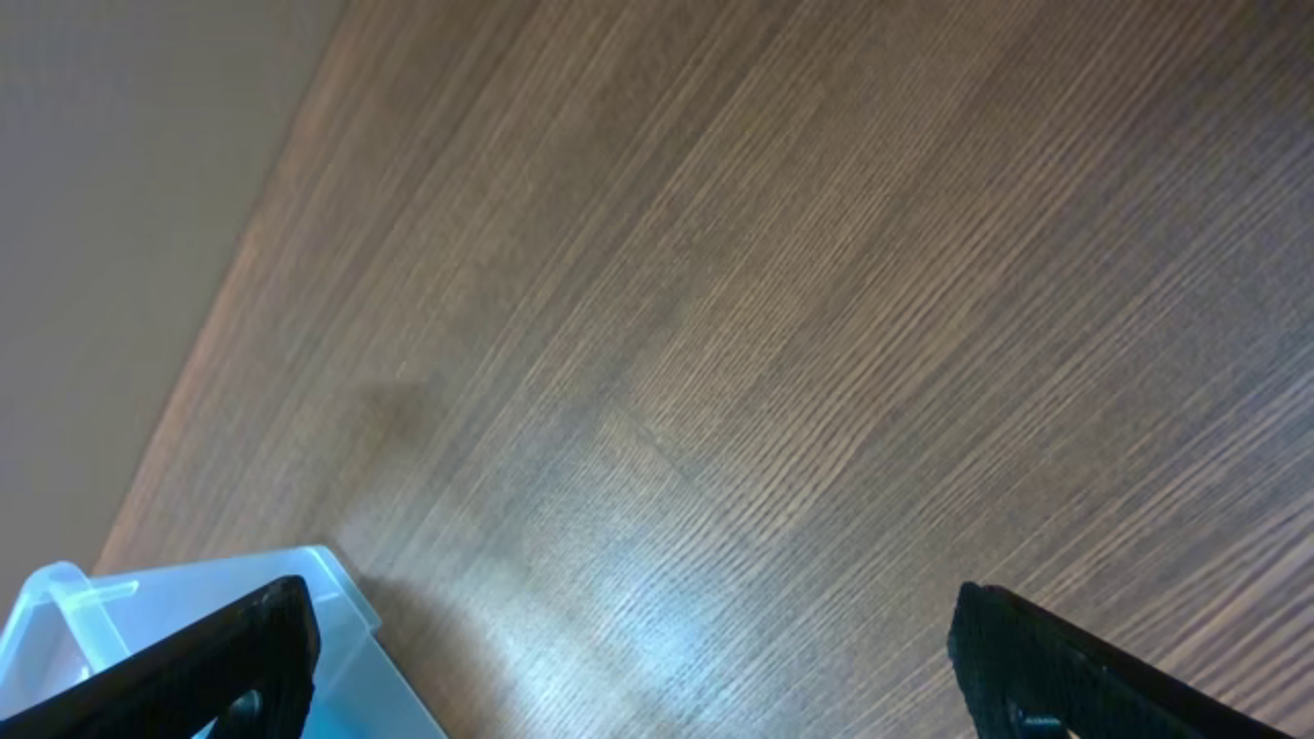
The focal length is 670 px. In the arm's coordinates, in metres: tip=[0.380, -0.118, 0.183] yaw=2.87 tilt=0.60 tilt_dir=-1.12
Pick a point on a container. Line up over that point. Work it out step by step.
Container: at (85, 618)
Where the gripper would land: (852, 457)
Error right in the picture ~ -0.301 m
Error up in the picture ~ -0.072 m
Picture right, in the arm's axes = (cos(yaw), sin(yaw)) = (cos(2.87), sin(2.87)) = (-0.963, 0.268)
Picture up, in the arm's axes = (-sin(yaw), cos(yaw)) = (-0.268, -0.963)
Move = error right * picture right + error up * picture up = -0.301 * (-0.963, 0.268) + (-0.072) * (-0.268, -0.963) = (0.309, -0.011) m
Target = tip + move = (0.380, -0.118) + (0.309, -0.011) = (0.689, -0.129) m
Length of the move = sqrt(0.309**2 + (-0.011)**2) = 0.309 m
Lined up to begin with (within 0.02 m)? 0.309 >= 0.02, so no
